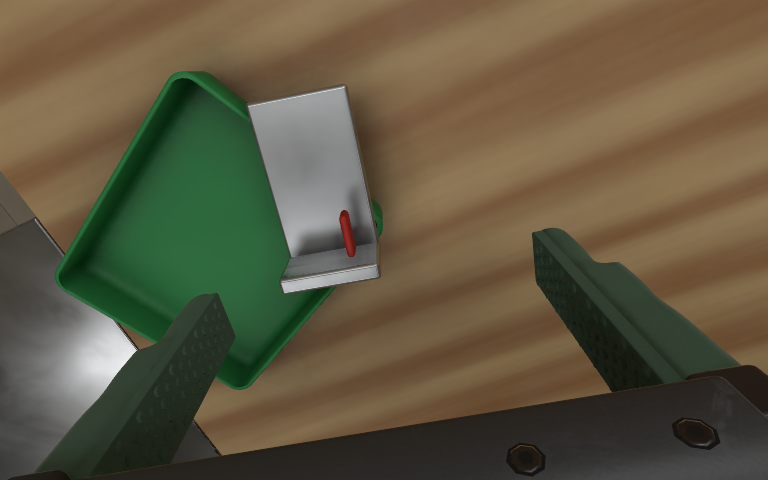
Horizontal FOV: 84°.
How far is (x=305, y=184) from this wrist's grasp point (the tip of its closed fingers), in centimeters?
8.8

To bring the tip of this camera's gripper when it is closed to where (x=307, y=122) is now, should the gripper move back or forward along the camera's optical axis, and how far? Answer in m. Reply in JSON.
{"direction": "forward", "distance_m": 0.055}

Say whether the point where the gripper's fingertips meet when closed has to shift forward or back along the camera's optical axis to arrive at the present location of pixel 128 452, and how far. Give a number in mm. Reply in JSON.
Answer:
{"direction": "back", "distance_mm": 56}

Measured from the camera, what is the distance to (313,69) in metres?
0.230

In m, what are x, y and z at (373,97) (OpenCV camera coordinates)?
(-0.006, -0.078, 0.235)

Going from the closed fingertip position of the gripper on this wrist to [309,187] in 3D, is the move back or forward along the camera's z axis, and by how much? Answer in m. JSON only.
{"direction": "forward", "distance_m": 0.067}

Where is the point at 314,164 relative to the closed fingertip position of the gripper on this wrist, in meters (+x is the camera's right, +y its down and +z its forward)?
(-0.032, -0.054, 0.063)

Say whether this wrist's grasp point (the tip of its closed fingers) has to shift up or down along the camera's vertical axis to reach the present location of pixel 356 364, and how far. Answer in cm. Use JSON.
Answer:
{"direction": "down", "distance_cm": 7.1}

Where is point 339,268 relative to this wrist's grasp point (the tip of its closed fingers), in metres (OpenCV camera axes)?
(-0.019, -0.003, 0.055)

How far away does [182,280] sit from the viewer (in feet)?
0.893

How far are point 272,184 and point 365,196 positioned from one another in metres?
0.048

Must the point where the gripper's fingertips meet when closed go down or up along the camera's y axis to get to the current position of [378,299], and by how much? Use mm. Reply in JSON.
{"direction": "down", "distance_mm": 23}

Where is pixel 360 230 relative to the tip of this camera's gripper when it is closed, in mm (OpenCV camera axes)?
(-10, -22, 76)

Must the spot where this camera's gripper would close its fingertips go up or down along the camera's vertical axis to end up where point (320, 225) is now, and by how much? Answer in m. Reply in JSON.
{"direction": "up", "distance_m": 0.024}

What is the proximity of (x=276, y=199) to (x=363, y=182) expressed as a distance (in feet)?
0.151

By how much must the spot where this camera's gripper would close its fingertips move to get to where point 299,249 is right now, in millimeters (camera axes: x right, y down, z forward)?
(-43, -11, 80)

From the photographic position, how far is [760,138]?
24.5 centimetres

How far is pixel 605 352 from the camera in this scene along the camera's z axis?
10.0 cm

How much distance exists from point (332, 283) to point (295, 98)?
0.295ft

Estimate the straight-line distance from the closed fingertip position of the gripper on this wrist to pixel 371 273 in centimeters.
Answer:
5.4
